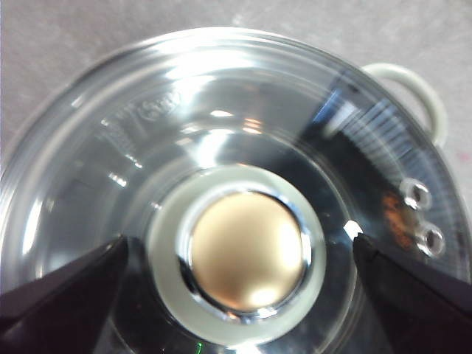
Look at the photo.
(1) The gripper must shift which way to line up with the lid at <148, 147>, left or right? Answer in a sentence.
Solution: Compared with the jaws, the lid at <148, 147> is off to the left.
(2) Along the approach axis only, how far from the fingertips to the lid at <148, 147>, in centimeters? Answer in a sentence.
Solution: The axial distance from the jaws to the lid at <148, 147> is 7.1 centimeters.
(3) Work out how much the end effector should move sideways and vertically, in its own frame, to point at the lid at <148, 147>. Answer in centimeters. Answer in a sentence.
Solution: It's 5.3 centimeters left and 2.0 centimeters up in the gripper's frame.
